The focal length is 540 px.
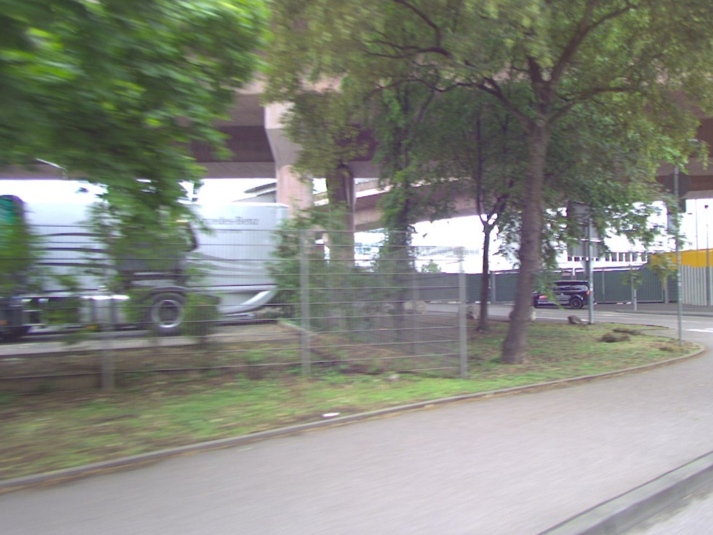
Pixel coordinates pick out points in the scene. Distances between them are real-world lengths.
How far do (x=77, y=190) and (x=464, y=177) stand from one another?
15.3 metres

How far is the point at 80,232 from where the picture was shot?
23.4ft

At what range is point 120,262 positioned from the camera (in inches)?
282

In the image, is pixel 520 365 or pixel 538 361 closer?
pixel 520 365

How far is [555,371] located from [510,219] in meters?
7.01

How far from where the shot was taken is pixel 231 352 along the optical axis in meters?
7.80

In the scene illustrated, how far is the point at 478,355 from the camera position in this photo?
1221 cm

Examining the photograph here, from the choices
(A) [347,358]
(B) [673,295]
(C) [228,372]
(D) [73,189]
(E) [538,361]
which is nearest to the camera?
(D) [73,189]

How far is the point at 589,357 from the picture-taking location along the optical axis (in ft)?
33.3

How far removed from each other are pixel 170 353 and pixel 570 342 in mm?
10096

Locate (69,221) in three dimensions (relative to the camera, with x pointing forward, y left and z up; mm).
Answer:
(7161, 3572, 550)

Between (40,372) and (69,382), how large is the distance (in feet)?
1.12

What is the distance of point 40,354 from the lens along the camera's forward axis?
8.03m

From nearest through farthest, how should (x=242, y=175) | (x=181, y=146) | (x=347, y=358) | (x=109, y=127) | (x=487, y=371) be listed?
1. (x=109, y=127)
2. (x=181, y=146)
3. (x=347, y=358)
4. (x=487, y=371)
5. (x=242, y=175)

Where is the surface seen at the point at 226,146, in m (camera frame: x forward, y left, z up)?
(6.43, 1.48, 1.33)

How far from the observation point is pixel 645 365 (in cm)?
900

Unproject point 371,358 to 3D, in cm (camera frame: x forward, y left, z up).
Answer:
(808, -24, -131)

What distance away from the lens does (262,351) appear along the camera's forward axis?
790cm

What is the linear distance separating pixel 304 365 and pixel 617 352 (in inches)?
278

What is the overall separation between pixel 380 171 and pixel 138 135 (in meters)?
13.5

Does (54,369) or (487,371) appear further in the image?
(487,371)

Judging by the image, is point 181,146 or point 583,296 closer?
point 181,146

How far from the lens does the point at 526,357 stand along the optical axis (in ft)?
36.3
